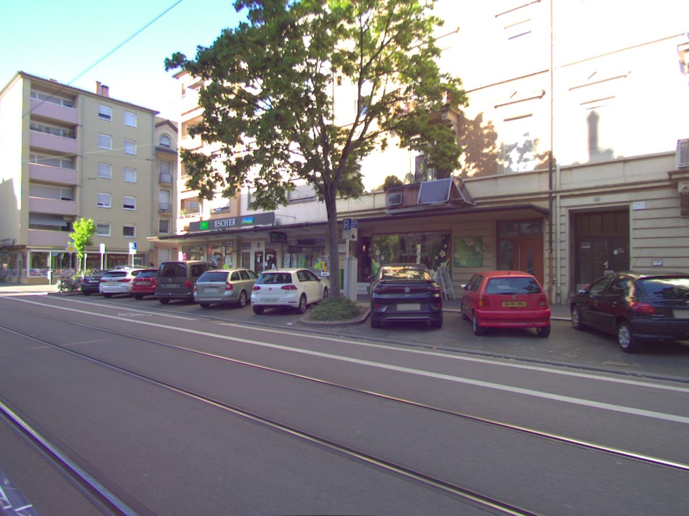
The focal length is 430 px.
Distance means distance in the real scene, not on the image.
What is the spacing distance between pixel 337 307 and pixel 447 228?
776cm

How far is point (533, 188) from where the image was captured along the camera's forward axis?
1606 cm

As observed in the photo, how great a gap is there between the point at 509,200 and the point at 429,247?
4367 millimetres

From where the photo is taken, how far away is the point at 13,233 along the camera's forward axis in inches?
1446

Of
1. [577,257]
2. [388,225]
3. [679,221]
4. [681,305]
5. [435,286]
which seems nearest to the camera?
[681,305]

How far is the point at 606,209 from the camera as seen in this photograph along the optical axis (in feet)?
52.1

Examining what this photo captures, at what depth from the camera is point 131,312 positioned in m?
15.6

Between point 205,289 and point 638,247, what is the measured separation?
48.1 ft

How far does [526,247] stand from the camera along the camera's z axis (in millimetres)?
16603

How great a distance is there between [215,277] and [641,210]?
14481mm

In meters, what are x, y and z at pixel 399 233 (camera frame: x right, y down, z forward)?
(2.52, -1.09, 19.80)

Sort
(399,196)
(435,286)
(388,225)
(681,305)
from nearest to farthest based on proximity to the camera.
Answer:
(681,305)
(435,286)
(399,196)
(388,225)

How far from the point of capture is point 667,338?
7.56m

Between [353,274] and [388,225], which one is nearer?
[353,274]

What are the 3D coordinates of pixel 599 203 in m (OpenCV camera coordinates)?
(8.62, -1.81, 14.87)

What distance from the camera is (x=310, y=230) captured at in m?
22.9

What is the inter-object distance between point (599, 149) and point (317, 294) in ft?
35.8

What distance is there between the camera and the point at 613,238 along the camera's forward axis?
1577 cm

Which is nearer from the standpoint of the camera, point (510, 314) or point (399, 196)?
point (510, 314)

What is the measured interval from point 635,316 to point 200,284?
42.8ft

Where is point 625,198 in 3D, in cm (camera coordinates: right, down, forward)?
(916, -191, 1437)

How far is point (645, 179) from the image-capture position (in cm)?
1391

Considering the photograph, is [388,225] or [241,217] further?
[241,217]
